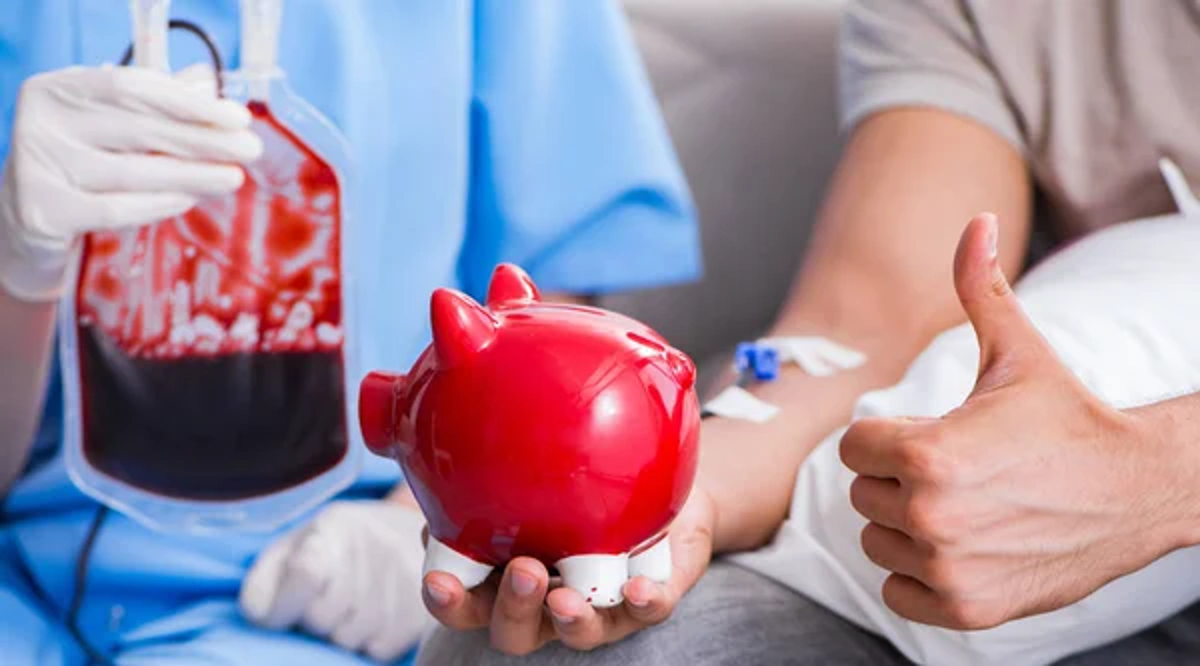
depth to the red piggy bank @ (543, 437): 73 cm
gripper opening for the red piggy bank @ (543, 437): 12 cm
